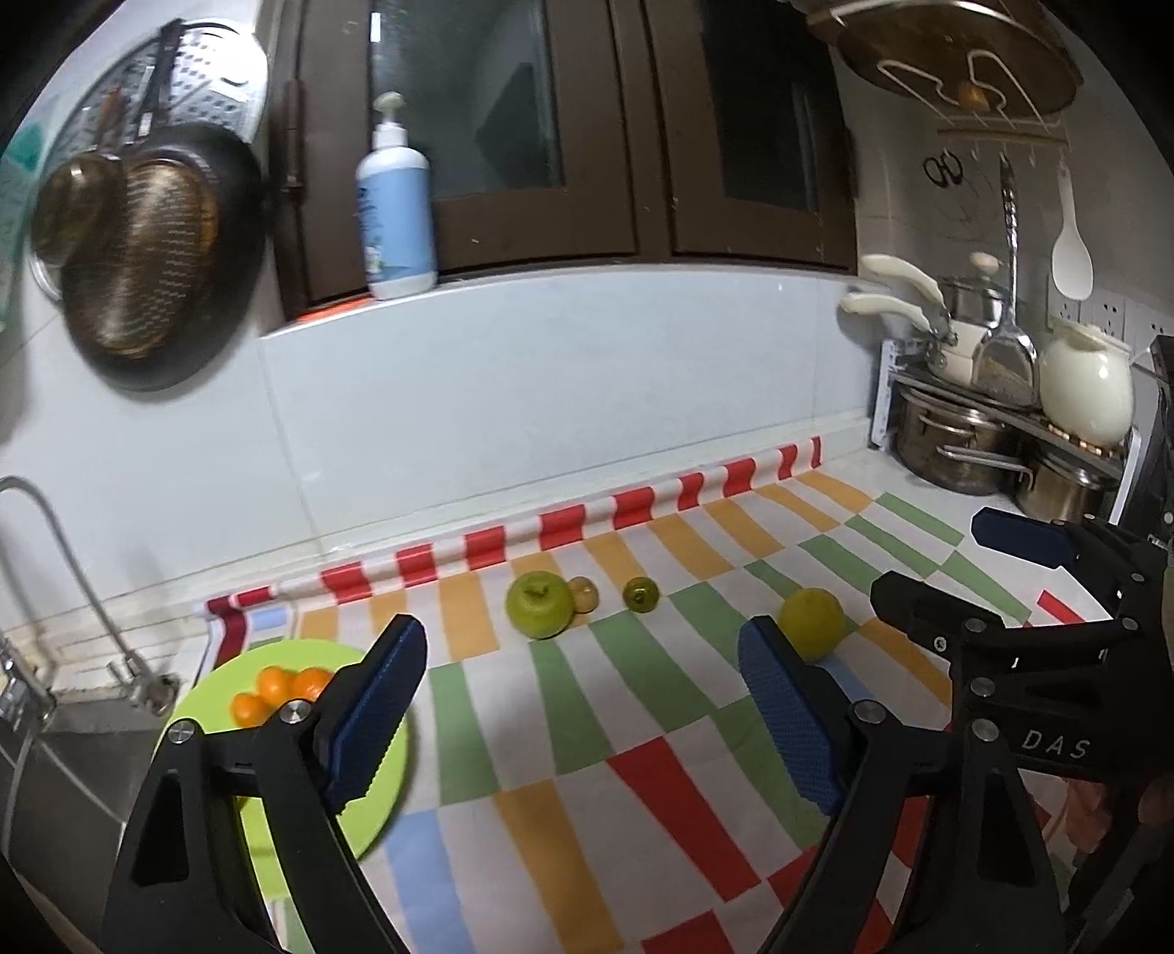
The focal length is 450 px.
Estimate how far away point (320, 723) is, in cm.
6.8
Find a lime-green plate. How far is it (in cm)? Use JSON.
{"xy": [381, 803], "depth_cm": 18.5}
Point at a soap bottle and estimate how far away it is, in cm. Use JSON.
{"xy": [393, 177], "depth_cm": 26.5}
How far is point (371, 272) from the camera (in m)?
0.307
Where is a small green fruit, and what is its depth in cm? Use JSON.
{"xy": [642, 594], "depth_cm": 33.2}
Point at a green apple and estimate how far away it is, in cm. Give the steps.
Pixel: (540, 604)
Opposite edges: (523, 574), (557, 633)
Size in the image = sqrt((557 - 523)^2 + (633 - 574)^2) = 68 px
True size ≈ 4.9 cm
Depth = focal length * true size / size in the image = 450 * 4.9 / 68 = 32.4 cm
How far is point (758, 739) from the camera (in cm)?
22.7
